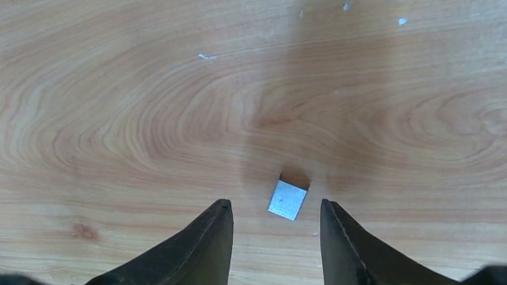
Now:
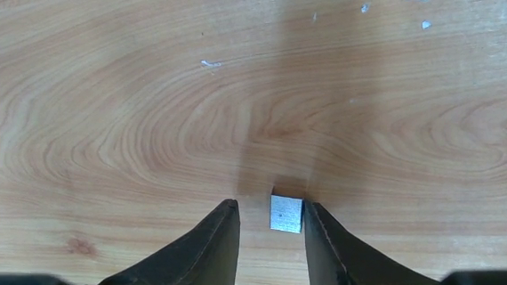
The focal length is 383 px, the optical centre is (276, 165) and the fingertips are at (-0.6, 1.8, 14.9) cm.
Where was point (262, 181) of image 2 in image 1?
[255, 168]
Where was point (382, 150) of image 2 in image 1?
[365, 138]
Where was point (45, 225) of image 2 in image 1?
[52, 210]
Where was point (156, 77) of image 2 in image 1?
[157, 69]
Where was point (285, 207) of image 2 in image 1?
[277, 194]
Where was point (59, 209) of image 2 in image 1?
[65, 195]
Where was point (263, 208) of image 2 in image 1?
[256, 194]
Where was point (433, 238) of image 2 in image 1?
[415, 225]
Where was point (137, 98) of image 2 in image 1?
[140, 89]
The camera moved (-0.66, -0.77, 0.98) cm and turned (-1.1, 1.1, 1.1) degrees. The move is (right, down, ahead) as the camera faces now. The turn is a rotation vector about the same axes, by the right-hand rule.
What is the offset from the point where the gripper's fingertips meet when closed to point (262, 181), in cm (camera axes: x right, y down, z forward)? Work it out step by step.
Match in image 1: (255, 168)
Lens distortion: small
Corrected for the turn = (255, 168) rotated by (1.1, -1.1, -1.1) degrees = (248, 161)
Parallax in y = 161 - 181 = -20 px
Pixels from centre = 161 - 165 = -4 px
Depth = (focal length * move down - pixels from centre * move ahead) / parallax = (383 * (-0.77) - (-4) * 0.98) / (-20) = (-294.91 - (-3.92)) / (-20) = -290.99 / (-20) = 14.5 cm
Right of the camera = (x - centre x) * depth / focal length = (262 - 276) * 14.5 / 383 = -0.5 cm
Down from the camera = (y - centre y) * depth / focal length = (181 - 165) * 14.5 / 383 = 0.6 cm
Offset = (right, down, depth) - fingertips = (-0.5, 0.6, 14.5) - (-0.6, 1.8, 14.9) = (0.1, -1.2, -0.4) cm
Would closing now pinch that exact spot? maybe
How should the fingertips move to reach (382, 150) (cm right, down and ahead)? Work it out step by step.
Match in image 1: (365, 138)
Lens distortion: small
Corrected for the turn = (365, 138) rotated by (1.1, -1.1, -1.1) degrees = (357, 129)
Parallax in x = 357 - 382 = -25 px
Pixels from centre = 357 - 276 = 81 px
Depth = (focal length * move right - pixels from centre * move ahead) / parallax = (383 * (-0.66) - 81 * 0.98) / (-25) = (-252.78 - 79.38) / (-25) = -332.16 / (-25) = 13.3 cm
Right of the camera = (x - centre x) * depth / focal length = (382 - 276) * 13.3 / 383 = 3.7 cm
Down from the camera = (y - centre y) * depth / focal length = (150 - 165) * 13.3 / 383 = -0.5 cm
Offset = (right, down, depth) - fingertips = (3.7, -0.5, 13.3) - (-0.6, 1.8, 14.9) = (4.3, -2.3, -1.6) cm
Would closing now pinch that exact spot? no
